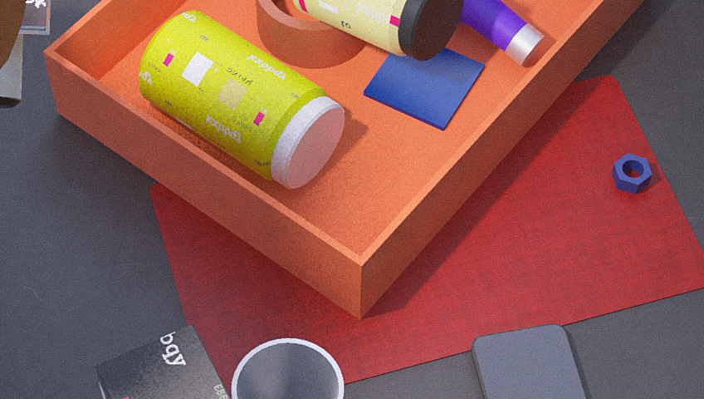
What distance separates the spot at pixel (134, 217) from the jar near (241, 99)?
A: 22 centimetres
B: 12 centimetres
B: 12 centimetres
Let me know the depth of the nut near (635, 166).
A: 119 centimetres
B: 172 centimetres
A: 119 centimetres
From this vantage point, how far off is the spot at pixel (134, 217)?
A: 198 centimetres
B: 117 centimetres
B: 117 centimetres
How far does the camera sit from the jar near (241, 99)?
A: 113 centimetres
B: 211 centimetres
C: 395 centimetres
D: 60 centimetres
A: 113 centimetres
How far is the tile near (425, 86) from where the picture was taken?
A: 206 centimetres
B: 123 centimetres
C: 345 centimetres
B: 123 centimetres
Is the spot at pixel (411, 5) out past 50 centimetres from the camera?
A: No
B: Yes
B: Yes
